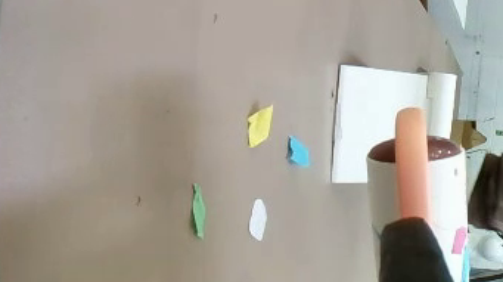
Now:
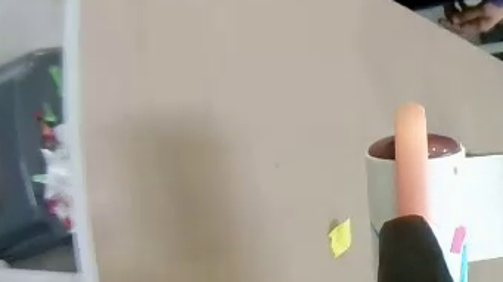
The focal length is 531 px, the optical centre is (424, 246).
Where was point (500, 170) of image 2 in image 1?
[415, 90]
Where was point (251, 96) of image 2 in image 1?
out of view
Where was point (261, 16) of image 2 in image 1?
out of view
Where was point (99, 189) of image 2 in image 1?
out of view
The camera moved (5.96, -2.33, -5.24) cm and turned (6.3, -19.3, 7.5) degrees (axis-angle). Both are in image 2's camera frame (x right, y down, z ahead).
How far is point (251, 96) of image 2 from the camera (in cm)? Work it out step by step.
Same point in image 1: out of view, so can't triangulate
Depth ~ 28.8 cm
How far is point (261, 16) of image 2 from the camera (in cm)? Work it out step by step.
Same point in image 1: out of view, so can't triangulate
Depth ~ 29.3 cm
